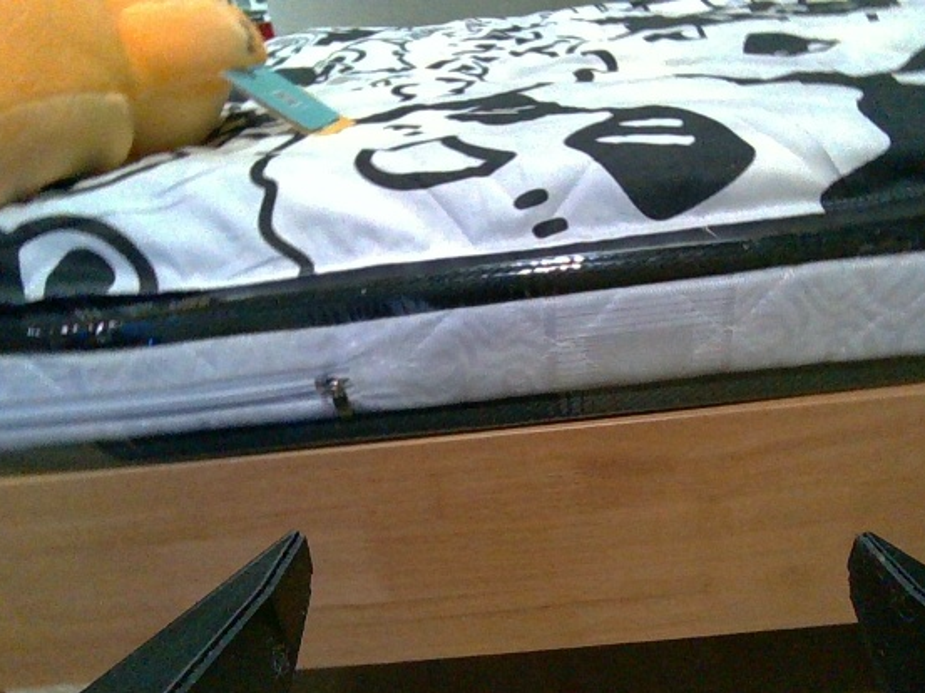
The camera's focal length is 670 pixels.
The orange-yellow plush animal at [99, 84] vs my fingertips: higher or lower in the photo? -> higher
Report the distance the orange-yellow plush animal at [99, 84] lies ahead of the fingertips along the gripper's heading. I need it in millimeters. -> 306
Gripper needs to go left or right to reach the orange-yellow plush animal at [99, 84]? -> left
